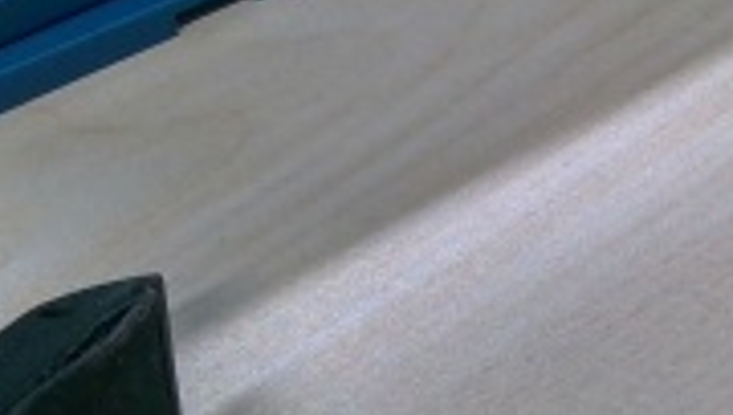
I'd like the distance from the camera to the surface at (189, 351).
10.3cm, roughly.

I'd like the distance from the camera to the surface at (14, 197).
11.9cm, roughly.

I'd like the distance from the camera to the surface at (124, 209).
11.5cm, roughly.

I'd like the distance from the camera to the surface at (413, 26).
12.3cm, roughly.

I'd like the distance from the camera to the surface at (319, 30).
12.6cm, roughly.

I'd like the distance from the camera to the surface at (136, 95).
12.5cm, roughly.

